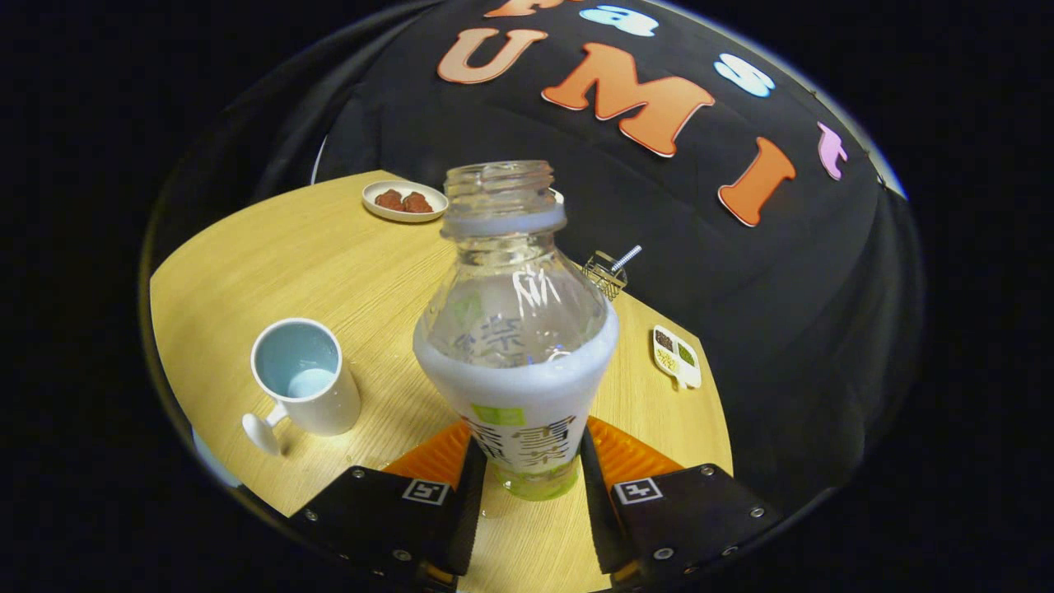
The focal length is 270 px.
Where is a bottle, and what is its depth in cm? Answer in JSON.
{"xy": [516, 329], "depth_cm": 6.7}
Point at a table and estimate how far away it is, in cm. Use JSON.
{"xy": [345, 254], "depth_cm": 34.0}
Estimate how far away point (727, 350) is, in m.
0.701
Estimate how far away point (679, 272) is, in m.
0.616
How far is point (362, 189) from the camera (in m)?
0.536
